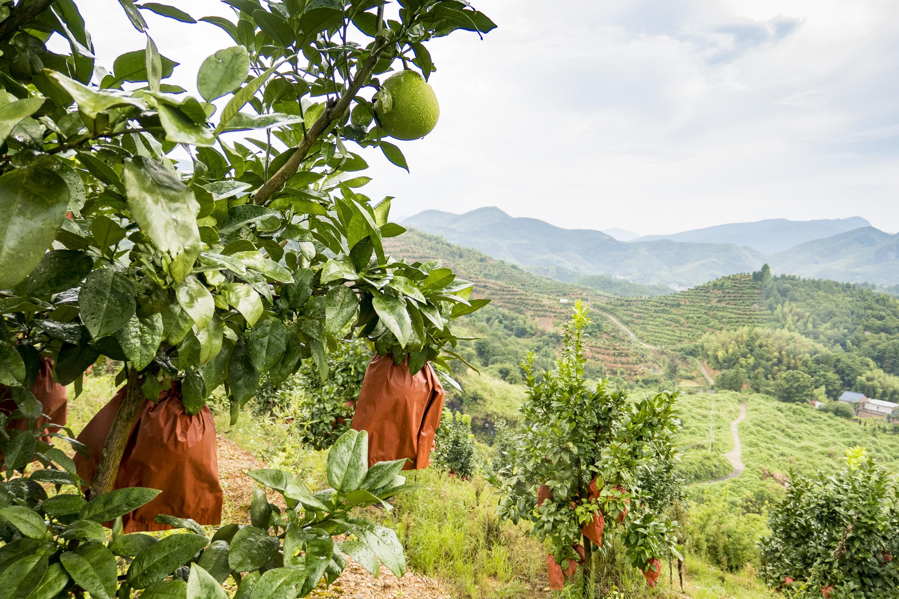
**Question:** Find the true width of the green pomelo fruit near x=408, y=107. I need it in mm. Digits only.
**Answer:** 130

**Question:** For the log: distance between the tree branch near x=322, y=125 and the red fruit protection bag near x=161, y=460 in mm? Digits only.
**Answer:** 747

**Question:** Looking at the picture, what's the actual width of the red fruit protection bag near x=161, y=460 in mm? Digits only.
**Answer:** 289

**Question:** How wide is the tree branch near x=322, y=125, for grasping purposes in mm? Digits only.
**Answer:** 25

